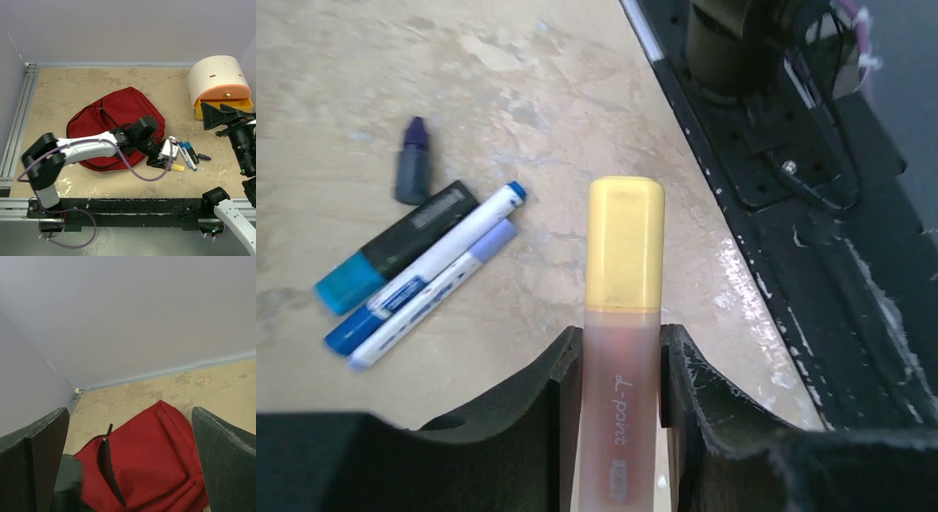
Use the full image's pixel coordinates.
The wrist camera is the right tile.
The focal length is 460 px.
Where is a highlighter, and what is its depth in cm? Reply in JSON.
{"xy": [623, 246], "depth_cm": 12.9}
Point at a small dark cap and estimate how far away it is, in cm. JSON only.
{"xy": [415, 133], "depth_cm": 29.4}
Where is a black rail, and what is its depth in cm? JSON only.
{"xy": [876, 326], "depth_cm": 27.1}
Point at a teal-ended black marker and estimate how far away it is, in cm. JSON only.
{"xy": [392, 261], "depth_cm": 27.1}
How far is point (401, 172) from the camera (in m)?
0.285
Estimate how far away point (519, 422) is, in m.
0.072
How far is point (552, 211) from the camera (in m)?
0.296
